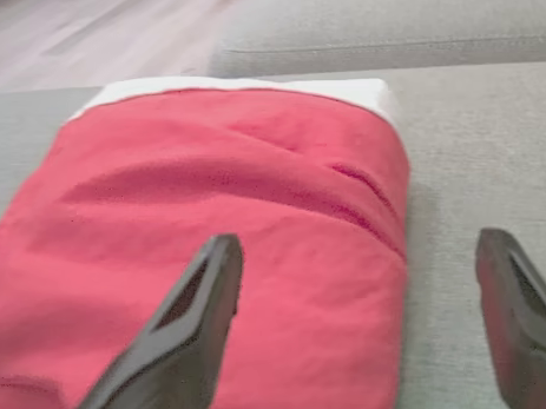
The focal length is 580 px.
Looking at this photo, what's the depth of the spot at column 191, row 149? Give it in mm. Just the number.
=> 207
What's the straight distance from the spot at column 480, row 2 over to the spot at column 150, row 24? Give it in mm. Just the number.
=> 1587
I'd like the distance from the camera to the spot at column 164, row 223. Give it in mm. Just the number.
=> 196
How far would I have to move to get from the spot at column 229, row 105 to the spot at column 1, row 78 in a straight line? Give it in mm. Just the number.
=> 1741
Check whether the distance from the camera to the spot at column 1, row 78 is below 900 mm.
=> no
